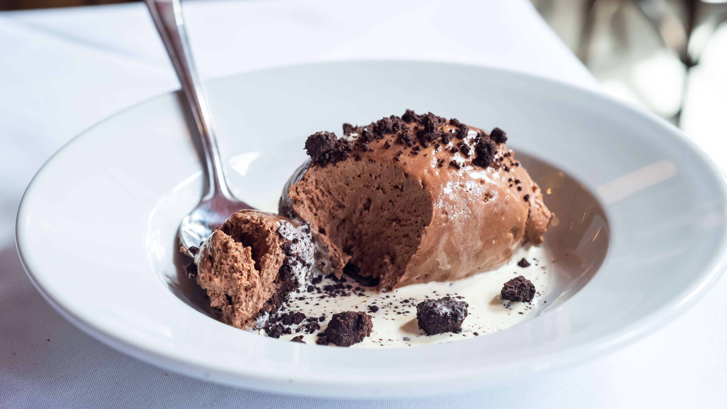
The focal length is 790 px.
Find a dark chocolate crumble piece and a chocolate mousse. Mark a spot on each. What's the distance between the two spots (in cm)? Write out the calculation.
Dark chocolate crumble piece: pixel (441, 315), depth ≈ 21.4 cm
Chocolate mousse: pixel (414, 199), depth ≈ 23.3 cm
Offset across the image ≈ 3.2 cm
Depth offset = 23.3 − 21.4 = 1.9 cm
Total distance = √(offset across the image² + depth offset²) = √(3.2² + 1.9²) = 3.7 cm
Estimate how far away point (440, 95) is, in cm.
29.3
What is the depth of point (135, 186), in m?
0.24
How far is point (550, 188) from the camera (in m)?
0.27
